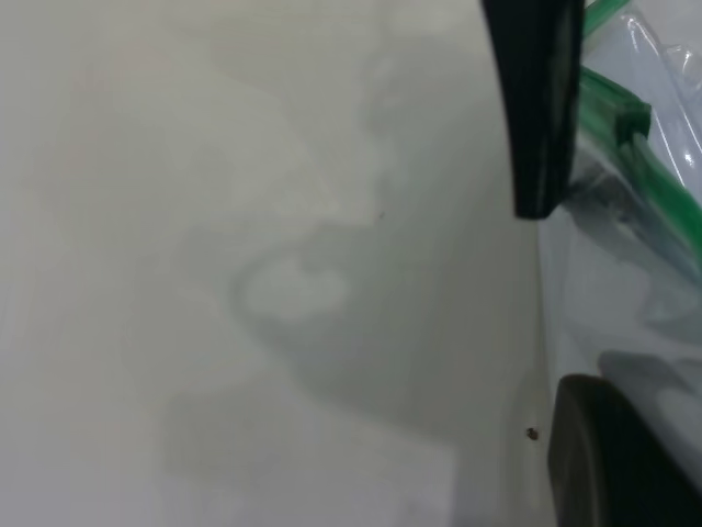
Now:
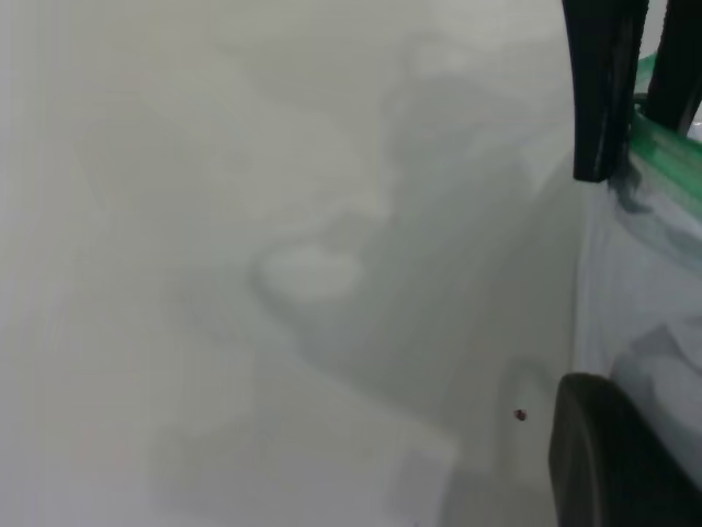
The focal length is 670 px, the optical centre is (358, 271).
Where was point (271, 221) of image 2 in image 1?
[228, 246]
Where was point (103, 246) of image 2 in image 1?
[46, 294]
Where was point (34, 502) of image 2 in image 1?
out of view
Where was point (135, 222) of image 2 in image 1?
[79, 262]
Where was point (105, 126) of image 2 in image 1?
[39, 154]
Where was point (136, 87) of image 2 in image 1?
[69, 104]
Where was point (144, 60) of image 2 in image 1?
[75, 73]
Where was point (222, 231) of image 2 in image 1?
[175, 263]
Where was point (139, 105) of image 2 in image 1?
[74, 126]
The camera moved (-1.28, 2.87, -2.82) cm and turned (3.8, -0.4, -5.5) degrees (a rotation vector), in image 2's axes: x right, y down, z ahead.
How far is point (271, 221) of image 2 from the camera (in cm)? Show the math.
Match in image 1: (228, 246)
Lens distortion: small
Corrected for the turn = (228, 246) rotated by (-3.8, 0.4, 5.5) degrees = (234, 278)
Shift in y = 278 - 221 = 57 px
Pixels from centre = 278 - 271 = 7 px
Depth = (focal length * move down - pixels from centre * move ahead) / shift = (670 * 2.87 - 7 * (-2.82)) / 57 = (1922.9 - (-19.74)) / 57 = 1942.64 / 57 = 34.1 cm
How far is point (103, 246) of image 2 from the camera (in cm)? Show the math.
Match in image 1: (46, 294)
Lens distortion: small
Corrected for the turn = (46, 294) rotated by (-3.8, 0.4, 5.5) degrees = (48, 309)
Shift in y = 309 - 246 = 63 px
Pixels from centre = 309 - 271 = 38 px
Depth = (focal length * move down - pixels from centre * move ahead) / shift = (670 * 2.87 - 38 * (-2.82)) / 63 = (1922.9 - (-107.16)) / 63 = 2030.06 / 63 = 32.2 cm
